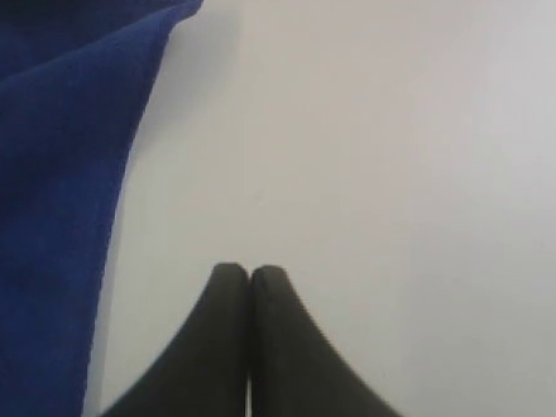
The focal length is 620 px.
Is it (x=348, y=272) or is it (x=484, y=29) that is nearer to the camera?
(x=348, y=272)

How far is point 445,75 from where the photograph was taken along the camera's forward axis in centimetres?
24.6

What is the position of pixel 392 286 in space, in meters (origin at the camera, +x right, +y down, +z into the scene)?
(0.038, 0.026, 0.215)

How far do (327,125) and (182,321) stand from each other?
89mm

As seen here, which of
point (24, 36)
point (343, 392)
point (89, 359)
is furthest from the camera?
point (24, 36)

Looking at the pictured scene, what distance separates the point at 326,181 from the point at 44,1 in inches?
5.31

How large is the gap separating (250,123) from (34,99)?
79mm

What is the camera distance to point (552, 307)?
8.47 inches

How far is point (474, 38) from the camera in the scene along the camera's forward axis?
25.4 cm

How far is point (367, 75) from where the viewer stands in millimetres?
244

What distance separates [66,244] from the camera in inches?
8.29

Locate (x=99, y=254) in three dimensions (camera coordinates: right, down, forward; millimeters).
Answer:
(-61, 16, 211)

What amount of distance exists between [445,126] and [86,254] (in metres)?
0.139

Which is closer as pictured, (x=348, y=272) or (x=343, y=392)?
(x=343, y=392)

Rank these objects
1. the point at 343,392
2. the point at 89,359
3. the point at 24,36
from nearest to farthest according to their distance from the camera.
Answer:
the point at 343,392, the point at 89,359, the point at 24,36

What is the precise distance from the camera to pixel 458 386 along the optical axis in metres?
0.205

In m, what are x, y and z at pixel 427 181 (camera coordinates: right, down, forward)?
(0.054, -0.010, 0.229)

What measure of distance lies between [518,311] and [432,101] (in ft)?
0.268

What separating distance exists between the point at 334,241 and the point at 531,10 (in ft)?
0.439

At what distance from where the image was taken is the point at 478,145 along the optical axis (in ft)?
0.773

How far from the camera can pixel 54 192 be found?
216 millimetres

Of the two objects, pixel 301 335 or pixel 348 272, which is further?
pixel 348 272

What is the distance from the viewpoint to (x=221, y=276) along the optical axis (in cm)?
11.1
